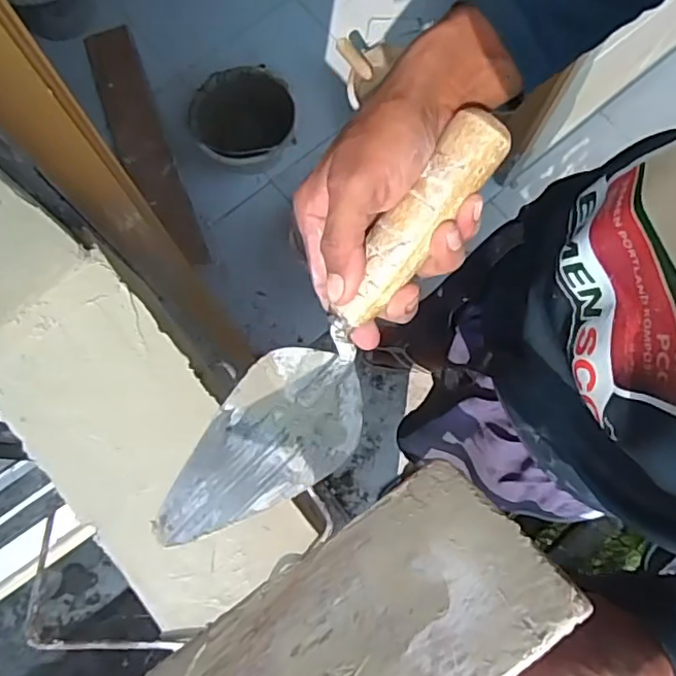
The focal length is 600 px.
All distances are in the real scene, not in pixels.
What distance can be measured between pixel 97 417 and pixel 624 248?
340mm

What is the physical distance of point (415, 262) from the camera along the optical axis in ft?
1.069

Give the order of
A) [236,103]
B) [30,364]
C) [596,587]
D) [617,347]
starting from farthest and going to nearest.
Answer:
[236,103], [30,364], [617,347], [596,587]

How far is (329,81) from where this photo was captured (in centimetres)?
176.3

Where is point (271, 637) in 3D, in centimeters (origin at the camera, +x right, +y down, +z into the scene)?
(-2.5, 11.4, 22.9)

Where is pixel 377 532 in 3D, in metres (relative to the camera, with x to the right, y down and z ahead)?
(0.016, 0.079, 0.245)

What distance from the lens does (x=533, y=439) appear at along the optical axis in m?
0.519

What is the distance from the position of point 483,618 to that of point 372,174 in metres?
0.203

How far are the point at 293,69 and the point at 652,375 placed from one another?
5.444ft

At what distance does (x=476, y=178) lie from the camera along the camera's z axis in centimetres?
31.5

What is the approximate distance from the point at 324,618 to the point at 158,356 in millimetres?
237

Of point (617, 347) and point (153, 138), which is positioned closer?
point (617, 347)

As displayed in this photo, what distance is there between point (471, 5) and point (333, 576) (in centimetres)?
29.5

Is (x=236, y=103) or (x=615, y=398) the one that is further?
(x=236, y=103)

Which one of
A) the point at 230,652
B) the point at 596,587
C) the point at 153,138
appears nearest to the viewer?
the point at 230,652

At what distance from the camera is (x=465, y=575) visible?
0.717 feet

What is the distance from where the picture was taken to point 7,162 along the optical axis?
382 millimetres

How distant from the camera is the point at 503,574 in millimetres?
213

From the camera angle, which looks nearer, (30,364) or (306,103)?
(30,364)

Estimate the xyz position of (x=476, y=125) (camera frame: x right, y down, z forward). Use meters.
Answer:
(0.070, -0.108, 0.306)

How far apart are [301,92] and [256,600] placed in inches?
67.40

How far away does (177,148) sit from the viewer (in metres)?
1.550

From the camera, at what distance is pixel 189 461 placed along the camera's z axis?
1.292ft
